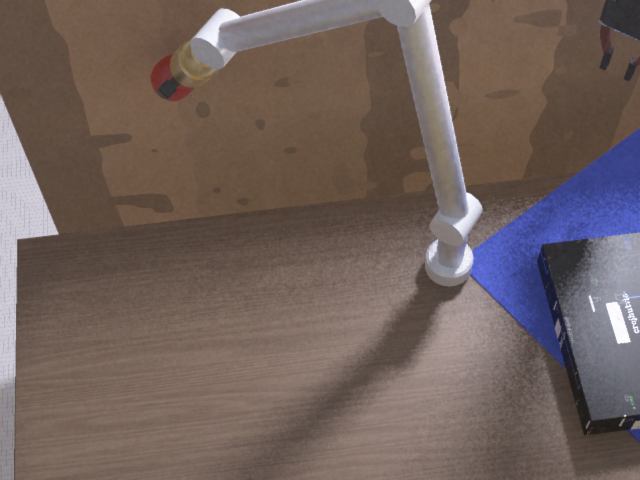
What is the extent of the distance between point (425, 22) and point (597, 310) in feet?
1.841

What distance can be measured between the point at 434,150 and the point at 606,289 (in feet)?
1.241

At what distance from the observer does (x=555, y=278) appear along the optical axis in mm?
1661

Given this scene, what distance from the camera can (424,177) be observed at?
2.214 meters

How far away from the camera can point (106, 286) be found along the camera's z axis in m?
1.733

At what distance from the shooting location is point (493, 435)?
1594 mm

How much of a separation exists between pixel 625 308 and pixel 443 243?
28.5cm

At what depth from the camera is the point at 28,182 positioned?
296.0 centimetres

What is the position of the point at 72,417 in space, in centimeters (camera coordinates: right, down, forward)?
(-36.3, 26.0, 162.0)

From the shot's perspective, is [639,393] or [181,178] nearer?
[639,393]

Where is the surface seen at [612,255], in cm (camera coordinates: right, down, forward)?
(44.5, 2.4, 168.0)

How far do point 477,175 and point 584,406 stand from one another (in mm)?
762

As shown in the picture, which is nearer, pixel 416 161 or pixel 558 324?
pixel 558 324

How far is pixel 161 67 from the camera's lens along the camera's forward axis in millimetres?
1730

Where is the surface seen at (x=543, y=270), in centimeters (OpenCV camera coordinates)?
(34.5, 4.7, 170.5)

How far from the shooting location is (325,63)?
187.9cm

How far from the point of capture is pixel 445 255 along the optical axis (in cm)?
167.1

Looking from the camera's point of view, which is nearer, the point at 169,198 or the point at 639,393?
the point at 639,393

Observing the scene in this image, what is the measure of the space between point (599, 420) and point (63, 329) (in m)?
0.808

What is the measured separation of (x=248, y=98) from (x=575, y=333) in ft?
2.314

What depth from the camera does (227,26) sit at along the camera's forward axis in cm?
145.7
